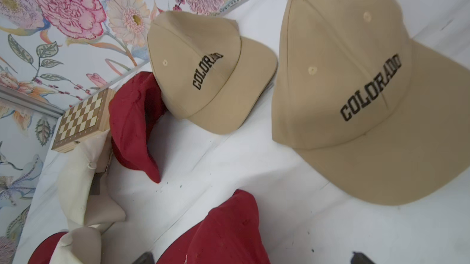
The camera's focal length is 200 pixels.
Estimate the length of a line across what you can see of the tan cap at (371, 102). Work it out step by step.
Actual span ≈ 20.7 cm
Opposite edges: (283, 23), (454, 177)
Span in the image = √((454 − 283)² + (177 − 23)²) = 230 px
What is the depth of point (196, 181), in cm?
33.2
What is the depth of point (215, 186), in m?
0.312
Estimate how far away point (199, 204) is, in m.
0.316
